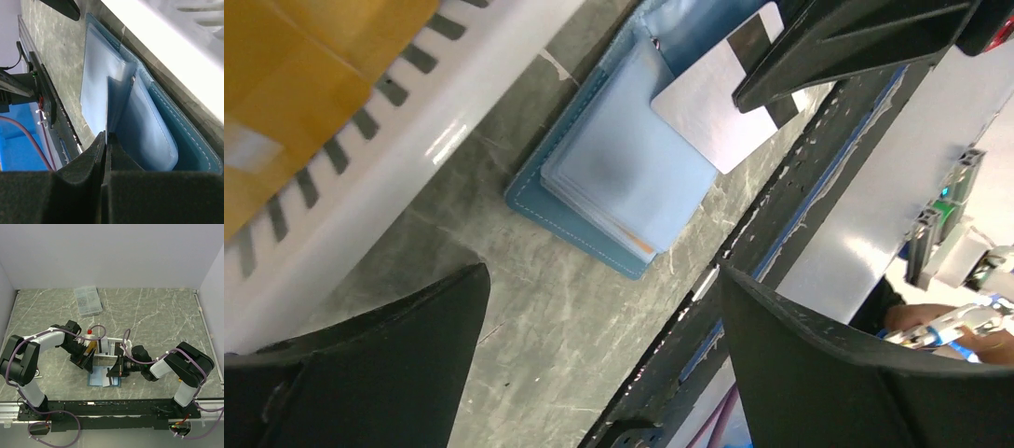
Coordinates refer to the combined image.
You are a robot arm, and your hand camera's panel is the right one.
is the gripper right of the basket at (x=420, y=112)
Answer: Yes
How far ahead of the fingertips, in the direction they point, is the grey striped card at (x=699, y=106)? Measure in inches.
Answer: About 2.5 in
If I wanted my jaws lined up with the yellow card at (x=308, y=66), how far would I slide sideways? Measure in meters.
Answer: Left by 0.056 m
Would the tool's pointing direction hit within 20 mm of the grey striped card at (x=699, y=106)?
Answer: No
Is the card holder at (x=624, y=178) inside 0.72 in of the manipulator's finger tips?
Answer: No
